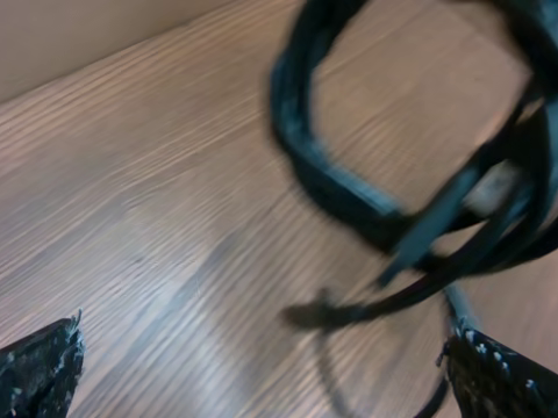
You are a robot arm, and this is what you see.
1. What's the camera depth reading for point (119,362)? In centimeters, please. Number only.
30.2
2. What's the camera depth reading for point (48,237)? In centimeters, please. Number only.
32.9
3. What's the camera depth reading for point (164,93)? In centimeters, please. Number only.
42.8
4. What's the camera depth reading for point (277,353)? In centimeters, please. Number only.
33.7
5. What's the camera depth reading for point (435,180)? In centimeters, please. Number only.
47.8
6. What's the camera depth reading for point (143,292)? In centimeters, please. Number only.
33.0
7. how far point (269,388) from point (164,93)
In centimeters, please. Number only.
32.9
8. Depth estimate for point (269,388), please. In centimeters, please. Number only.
32.3
